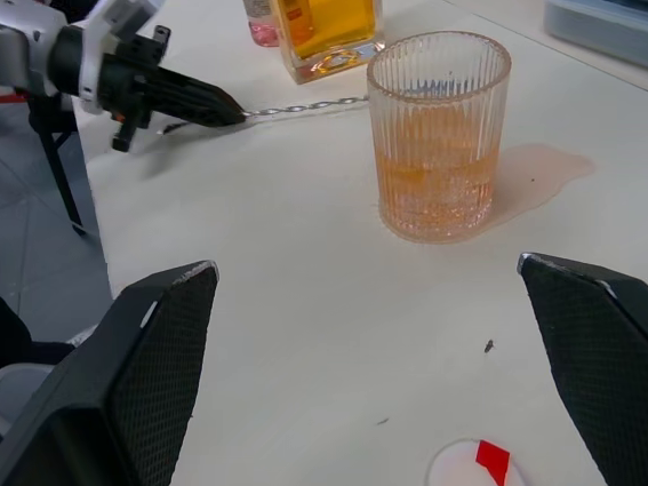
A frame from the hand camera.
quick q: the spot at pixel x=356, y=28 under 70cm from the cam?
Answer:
Yes.
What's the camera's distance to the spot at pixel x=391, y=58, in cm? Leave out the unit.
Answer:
23.7
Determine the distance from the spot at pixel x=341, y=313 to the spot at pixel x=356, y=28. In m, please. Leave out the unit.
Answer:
0.268
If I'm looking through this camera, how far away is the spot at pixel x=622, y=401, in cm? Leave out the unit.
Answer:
7.0
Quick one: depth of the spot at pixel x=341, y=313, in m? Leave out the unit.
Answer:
0.240
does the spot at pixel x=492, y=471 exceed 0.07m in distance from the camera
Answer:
Yes.
